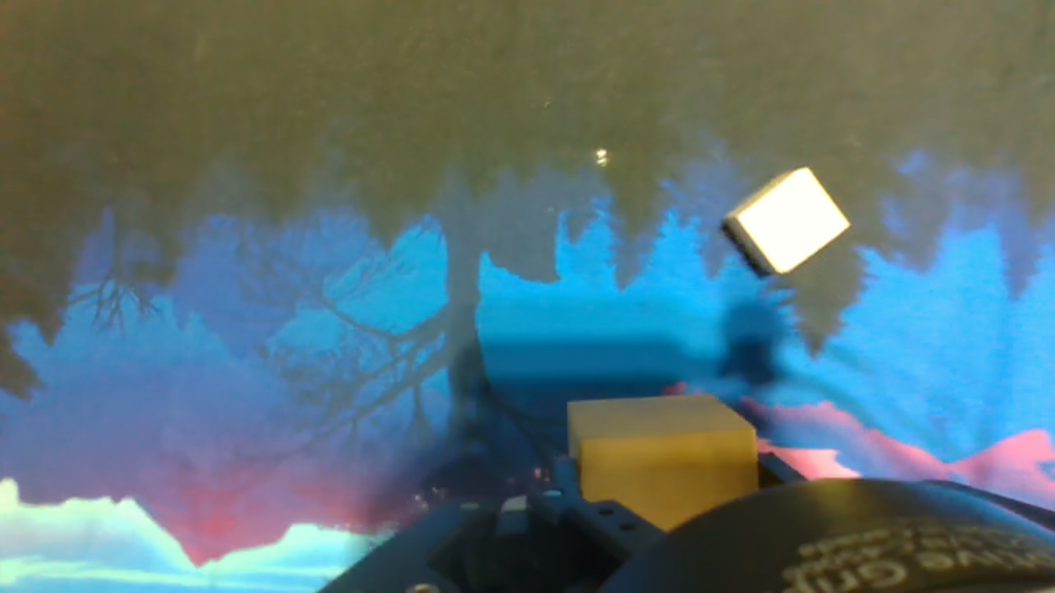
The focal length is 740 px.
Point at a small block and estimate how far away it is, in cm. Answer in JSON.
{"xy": [788, 219], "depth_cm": 29.6}
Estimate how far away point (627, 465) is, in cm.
18.6
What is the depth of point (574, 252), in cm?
32.8
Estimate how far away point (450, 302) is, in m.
0.331
